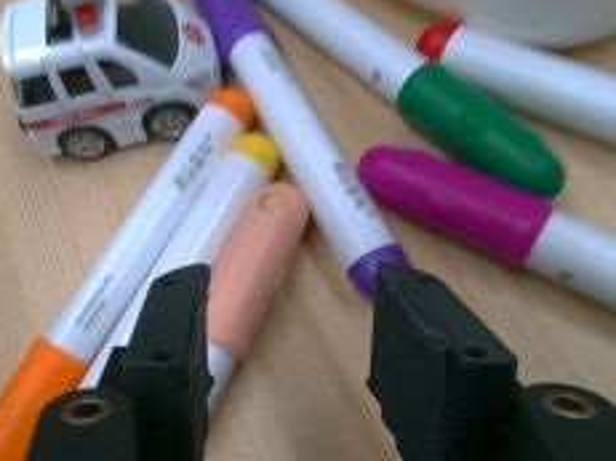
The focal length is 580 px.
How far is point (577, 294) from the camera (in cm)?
13.7
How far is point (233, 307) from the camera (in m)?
0.143
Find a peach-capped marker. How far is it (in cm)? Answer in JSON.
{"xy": [252, 273], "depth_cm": 14.6}
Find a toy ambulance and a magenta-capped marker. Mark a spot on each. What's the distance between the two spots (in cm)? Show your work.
Toy ambulance: pixel (102, 65), depth ≈ 15.7 cm
Magenta-capped marker: pixel (462, 201), depth ≈ 13.8 cm
Gap across the image ≈ 9.8 cm
Depth gap = 15.7 - 13.8 = 1.9 cm
Distance = sqrt(gap across the image^2 + depth gap^2) = sqrt(9.8^2 + 1.9^2) = 10.0 cm
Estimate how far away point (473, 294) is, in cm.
14.3
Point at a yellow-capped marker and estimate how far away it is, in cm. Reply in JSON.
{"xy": [212, 233], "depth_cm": 15.1}
